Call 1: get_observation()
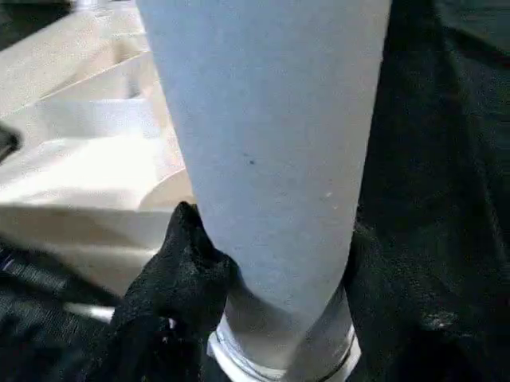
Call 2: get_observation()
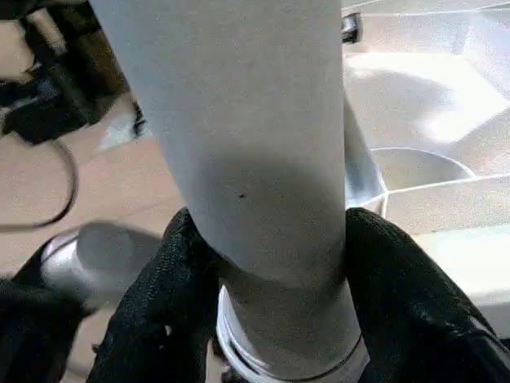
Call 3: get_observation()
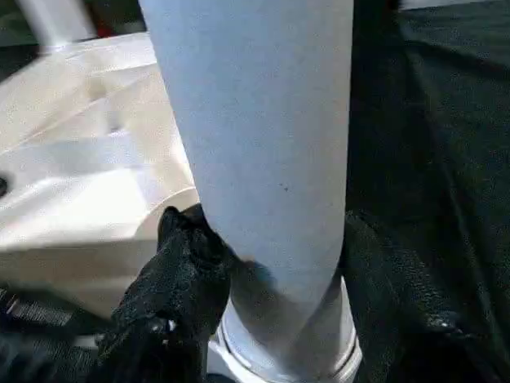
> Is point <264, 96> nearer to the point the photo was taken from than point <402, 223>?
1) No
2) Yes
2) Yes
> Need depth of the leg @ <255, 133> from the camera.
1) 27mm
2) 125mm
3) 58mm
3) 58mm
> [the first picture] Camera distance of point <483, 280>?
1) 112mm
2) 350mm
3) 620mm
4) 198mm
4) 198mm
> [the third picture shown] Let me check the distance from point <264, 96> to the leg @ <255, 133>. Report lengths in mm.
7mm.
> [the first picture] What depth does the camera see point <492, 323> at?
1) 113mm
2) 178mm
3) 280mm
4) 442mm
2) 178mm
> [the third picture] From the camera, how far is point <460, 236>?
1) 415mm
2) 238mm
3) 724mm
2) 238mm
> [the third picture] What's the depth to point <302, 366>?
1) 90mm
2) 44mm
1) 90mm
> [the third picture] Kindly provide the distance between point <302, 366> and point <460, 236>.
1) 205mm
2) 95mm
1) 205mm
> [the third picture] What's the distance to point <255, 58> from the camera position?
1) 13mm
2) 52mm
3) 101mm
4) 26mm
2) 52mm
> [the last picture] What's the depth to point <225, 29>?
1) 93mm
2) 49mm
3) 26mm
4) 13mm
2) 49mm
